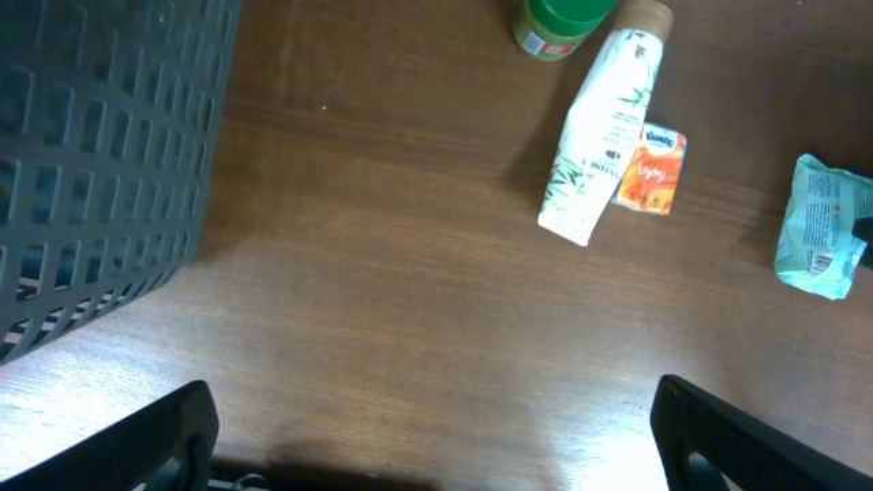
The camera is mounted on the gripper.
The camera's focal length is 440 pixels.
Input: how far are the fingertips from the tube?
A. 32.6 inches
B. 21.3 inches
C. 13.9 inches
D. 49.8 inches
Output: C. 13.9 inches
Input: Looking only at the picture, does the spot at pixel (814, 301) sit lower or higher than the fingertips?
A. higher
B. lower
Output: A. higher
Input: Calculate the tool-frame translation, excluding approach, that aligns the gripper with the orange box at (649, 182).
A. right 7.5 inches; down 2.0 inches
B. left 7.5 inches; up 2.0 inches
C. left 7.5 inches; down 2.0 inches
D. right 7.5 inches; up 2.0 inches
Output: A. right 7.5 inches; down 2.0 inches
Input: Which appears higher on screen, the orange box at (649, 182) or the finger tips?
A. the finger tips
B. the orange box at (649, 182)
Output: B. the orange box at (649, 182)
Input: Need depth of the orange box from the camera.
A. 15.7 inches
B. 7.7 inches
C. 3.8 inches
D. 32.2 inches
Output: A. 15.7 inches
